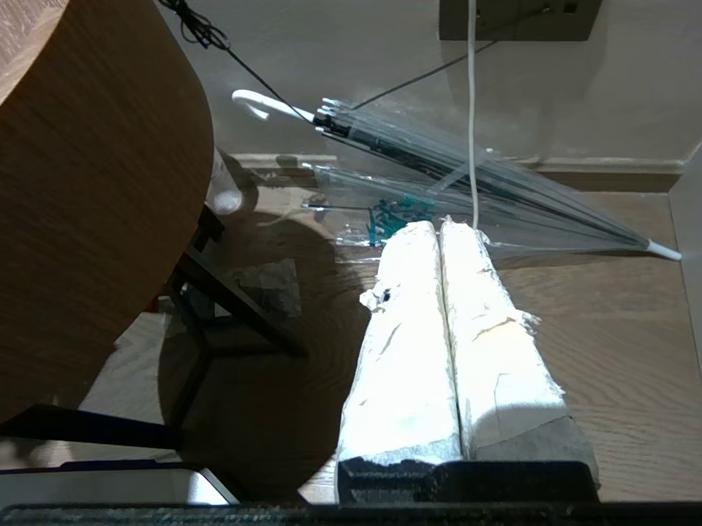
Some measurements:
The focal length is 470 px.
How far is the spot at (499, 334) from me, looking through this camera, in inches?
The spot at (499, 334) sits about 3.0 inches away.
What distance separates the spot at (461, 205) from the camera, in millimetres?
About 692 millimetres from the camera.
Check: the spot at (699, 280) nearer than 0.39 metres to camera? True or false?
false
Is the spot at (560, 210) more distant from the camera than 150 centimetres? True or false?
false
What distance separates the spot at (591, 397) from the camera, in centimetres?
The spot at (591, 397) sits about 65.6 centimetres away.
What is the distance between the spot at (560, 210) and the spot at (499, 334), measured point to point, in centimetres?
~67.7 centimetres
